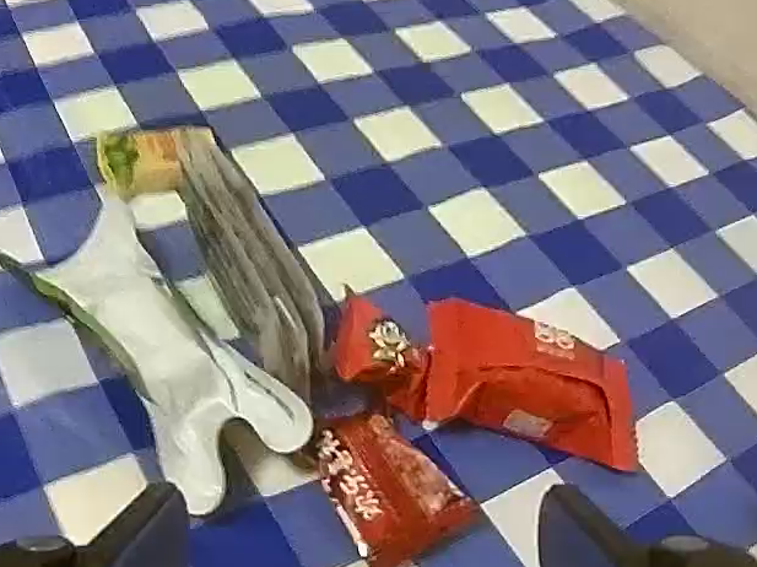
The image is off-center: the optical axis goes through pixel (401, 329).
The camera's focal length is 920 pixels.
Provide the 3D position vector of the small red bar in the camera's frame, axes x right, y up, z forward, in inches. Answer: [0.2, -2.2, 9.5]
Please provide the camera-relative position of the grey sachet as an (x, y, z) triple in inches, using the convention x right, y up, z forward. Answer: [-1.2, 0.1, 10.0]
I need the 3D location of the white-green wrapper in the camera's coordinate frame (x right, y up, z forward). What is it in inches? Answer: [-2.1, -0.7, 9.9]
